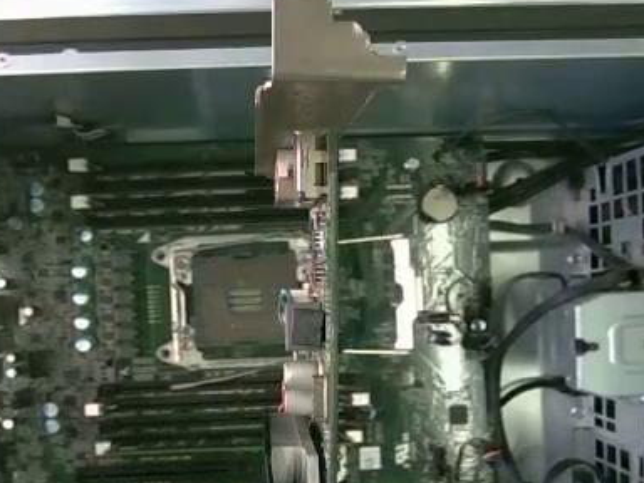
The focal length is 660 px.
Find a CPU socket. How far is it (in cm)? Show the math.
Position in the image: (228, 277)
Opposite edges: (232, 235), (232, 368)
Size in pixels = 368 − 235 = 133 px
Actual size ≈ 7.5 cm
Distance = focal length × actual size / size in pixels = 660 × 7.5 / 133 = 37.2 cm
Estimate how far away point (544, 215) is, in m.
0.402
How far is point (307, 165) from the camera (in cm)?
14.6
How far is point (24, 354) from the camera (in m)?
0.374
